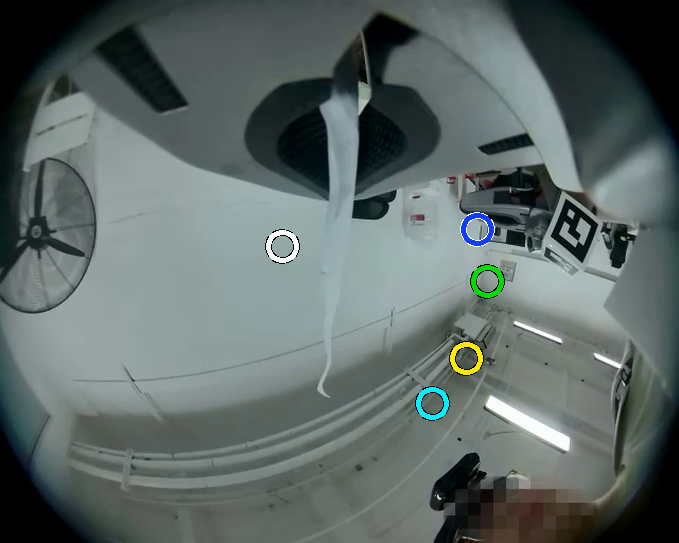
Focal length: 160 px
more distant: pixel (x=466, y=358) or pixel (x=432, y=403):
pixel (x=466, y=358)
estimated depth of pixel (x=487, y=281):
4.11 metres
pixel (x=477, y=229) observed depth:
3.03 metres
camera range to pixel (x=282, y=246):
1.00 metres
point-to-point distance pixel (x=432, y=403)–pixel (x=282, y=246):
3.16 metres
